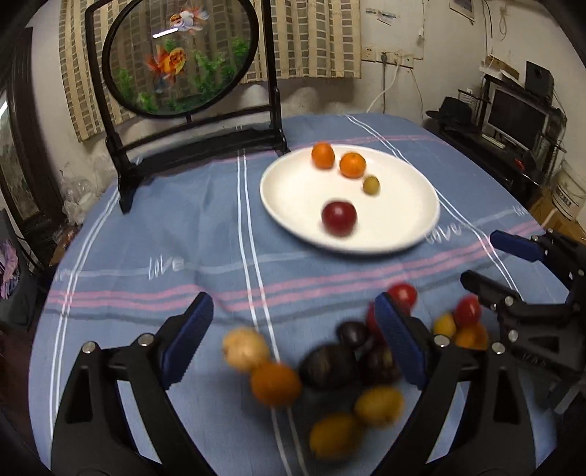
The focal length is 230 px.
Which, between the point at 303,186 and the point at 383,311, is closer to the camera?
the point at 383,311

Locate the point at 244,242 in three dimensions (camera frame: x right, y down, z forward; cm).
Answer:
(-5.9, 1.2, 27.0)

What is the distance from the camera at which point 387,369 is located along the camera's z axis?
140 mm

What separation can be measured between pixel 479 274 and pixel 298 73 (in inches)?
40.49

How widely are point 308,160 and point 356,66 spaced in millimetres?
756

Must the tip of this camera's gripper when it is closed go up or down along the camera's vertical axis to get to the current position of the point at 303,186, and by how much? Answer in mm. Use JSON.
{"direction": "up", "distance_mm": 106}

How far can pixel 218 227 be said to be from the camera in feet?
0.95

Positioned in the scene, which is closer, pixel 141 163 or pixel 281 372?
pixel 281 372

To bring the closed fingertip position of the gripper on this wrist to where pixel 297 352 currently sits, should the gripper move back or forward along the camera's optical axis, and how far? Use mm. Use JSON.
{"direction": "forward", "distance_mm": 48}

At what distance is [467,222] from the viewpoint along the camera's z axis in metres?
0.26

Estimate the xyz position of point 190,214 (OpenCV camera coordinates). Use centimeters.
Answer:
(-15.6, -2.8, 31.6)

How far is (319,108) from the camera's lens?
1005 millimetres

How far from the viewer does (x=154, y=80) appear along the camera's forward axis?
0.919 ft

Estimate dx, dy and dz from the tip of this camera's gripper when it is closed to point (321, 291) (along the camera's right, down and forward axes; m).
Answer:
(0.029, 0.024, 0.089)

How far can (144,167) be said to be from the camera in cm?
38.7

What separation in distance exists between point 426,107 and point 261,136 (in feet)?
3.97

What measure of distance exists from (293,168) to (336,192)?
84 millimetres

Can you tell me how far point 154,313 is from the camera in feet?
0.67

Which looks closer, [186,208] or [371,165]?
[186,208]

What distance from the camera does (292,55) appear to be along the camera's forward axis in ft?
2.49

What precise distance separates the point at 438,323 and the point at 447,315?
0.01 m

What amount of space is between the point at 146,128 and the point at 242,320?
112.4 cm

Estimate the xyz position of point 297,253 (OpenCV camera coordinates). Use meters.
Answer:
(0.005, 0.024, 0.255)

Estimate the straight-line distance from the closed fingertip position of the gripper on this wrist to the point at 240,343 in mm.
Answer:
75

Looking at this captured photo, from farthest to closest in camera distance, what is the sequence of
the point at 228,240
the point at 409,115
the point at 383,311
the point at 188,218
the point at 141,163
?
1. the point at 409,115
2. the point at 141,163
3. the point at 188,218
4. the point at 228,240
5. the point at 383,311

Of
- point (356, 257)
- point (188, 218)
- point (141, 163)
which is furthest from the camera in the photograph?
point (141, 163)

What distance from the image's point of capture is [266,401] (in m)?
0.13
